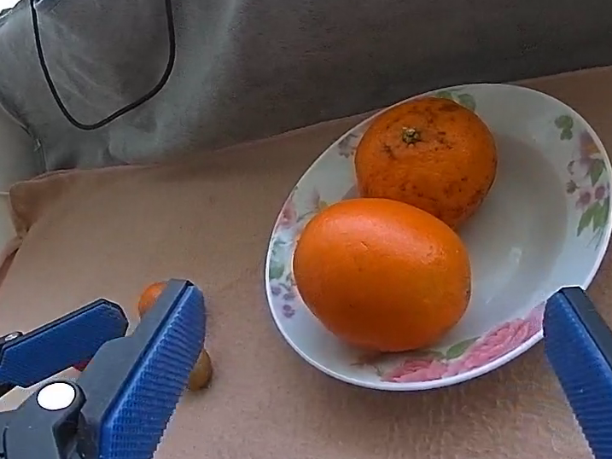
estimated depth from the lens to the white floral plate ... 24 cm
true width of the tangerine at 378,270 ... 7 cm
